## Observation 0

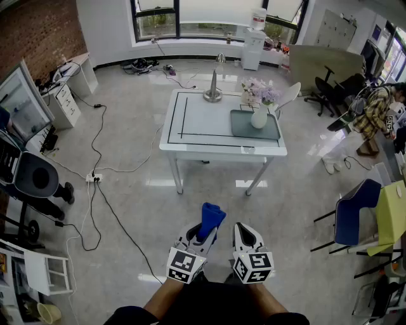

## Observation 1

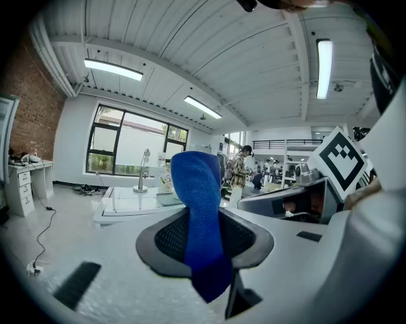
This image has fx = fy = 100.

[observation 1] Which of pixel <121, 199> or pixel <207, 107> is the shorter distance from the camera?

pixel <121, 199>

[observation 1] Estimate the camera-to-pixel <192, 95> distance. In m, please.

2.28 meters

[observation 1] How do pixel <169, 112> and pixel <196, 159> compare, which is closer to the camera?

pixel <196, 159>

